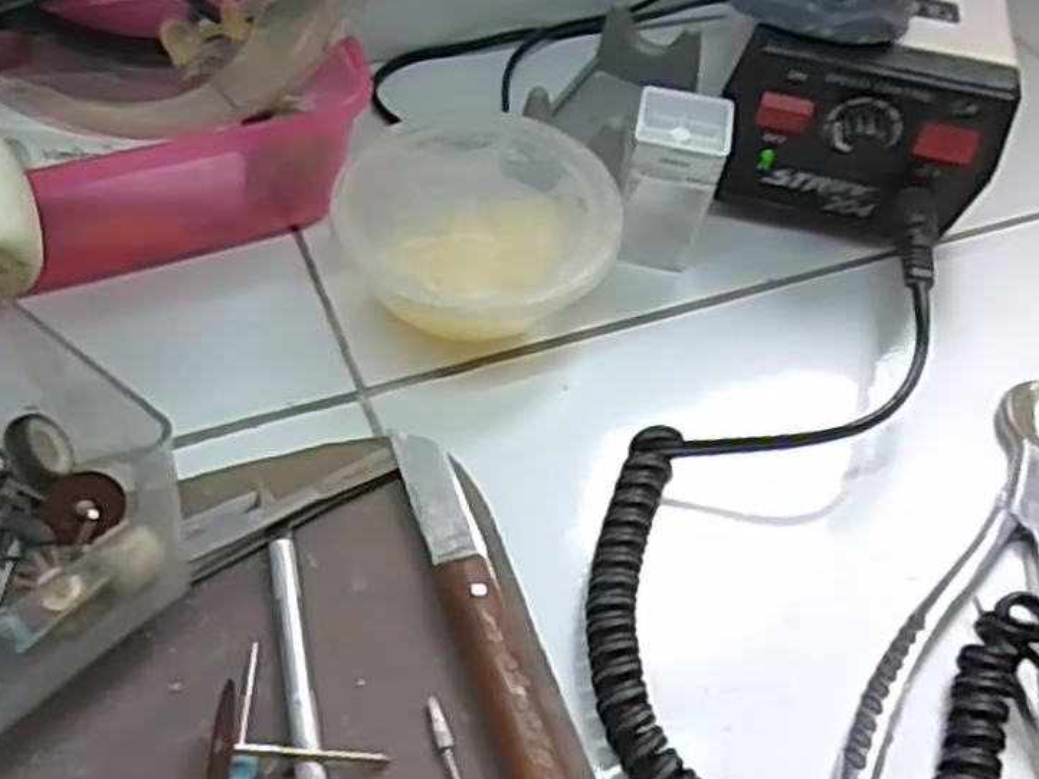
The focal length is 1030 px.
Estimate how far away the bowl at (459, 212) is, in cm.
38.7
